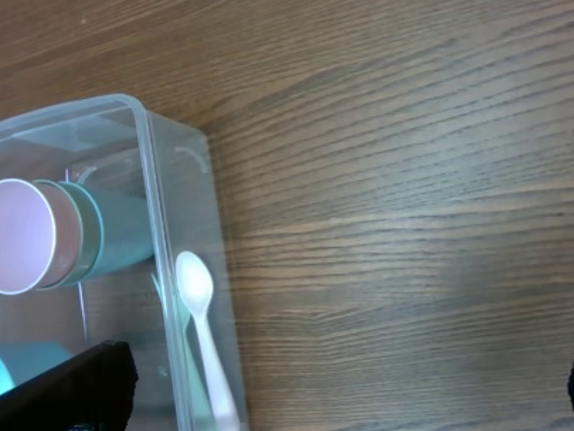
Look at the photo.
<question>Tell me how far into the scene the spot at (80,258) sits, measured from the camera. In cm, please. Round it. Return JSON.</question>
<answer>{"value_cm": 33}</answer>
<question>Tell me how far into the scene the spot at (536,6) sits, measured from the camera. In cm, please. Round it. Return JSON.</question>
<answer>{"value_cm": 30}</answer>
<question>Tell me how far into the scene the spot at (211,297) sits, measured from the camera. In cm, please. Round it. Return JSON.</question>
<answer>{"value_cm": 40}</answer>
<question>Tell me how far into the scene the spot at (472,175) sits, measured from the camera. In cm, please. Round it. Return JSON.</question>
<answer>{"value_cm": 33}</answer>
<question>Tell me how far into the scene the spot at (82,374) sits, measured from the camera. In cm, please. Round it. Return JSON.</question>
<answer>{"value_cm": 8}</answer>
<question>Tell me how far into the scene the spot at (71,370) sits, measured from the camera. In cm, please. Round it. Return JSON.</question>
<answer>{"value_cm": 8}</answer>
